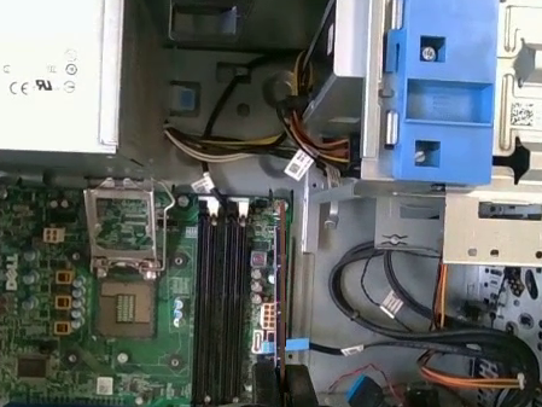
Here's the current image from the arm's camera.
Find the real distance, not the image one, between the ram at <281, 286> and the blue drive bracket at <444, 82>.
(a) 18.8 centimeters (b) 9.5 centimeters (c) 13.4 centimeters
(a)
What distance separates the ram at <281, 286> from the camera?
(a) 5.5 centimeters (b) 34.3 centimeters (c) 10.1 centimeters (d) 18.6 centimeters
(b)
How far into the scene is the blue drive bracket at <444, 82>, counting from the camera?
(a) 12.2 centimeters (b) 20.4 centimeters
(b)
